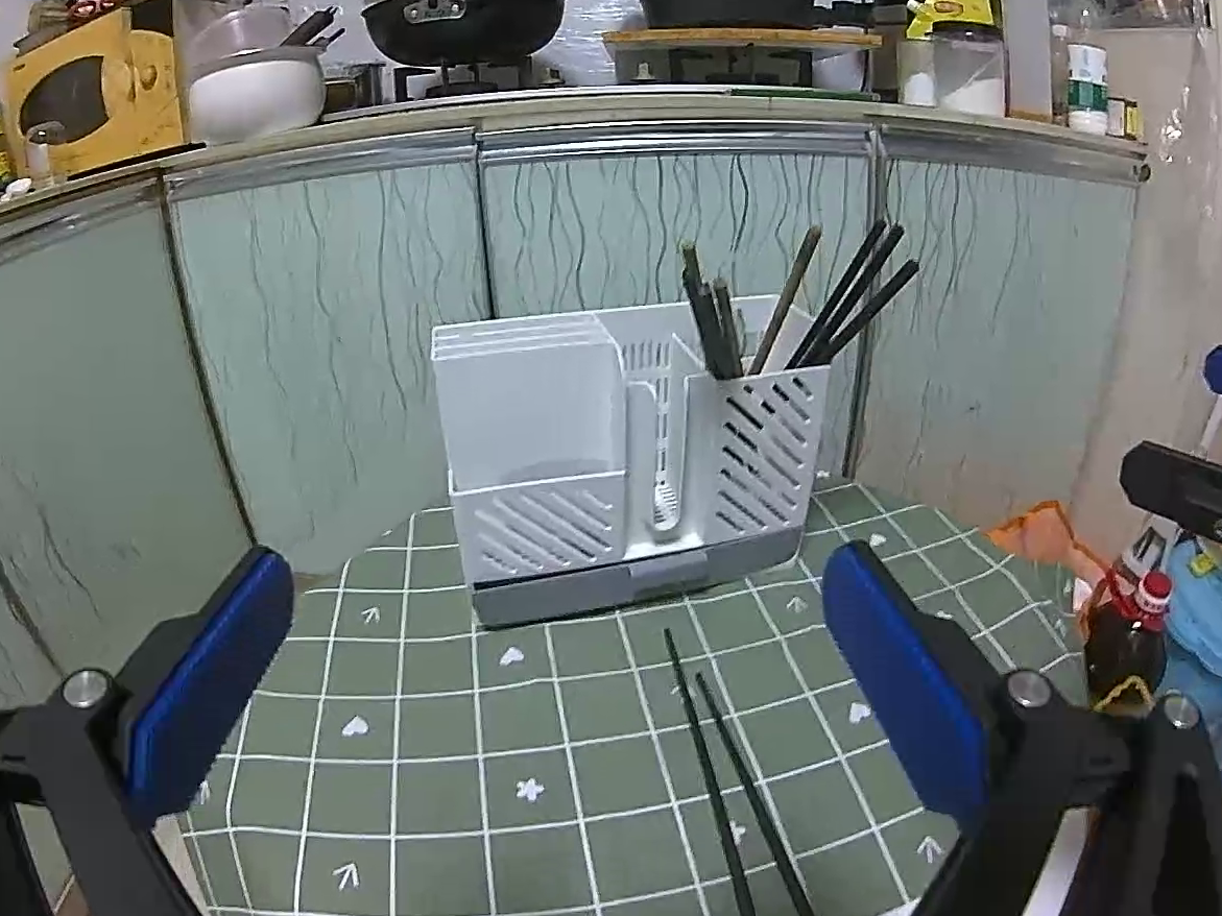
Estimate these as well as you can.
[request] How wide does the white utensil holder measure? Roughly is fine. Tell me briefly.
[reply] roughly 242mm
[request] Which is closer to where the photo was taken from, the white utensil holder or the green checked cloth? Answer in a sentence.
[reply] Pretty sure it's the green checked cloth.
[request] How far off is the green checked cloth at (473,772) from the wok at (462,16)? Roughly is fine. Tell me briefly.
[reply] Roughly 868mm.
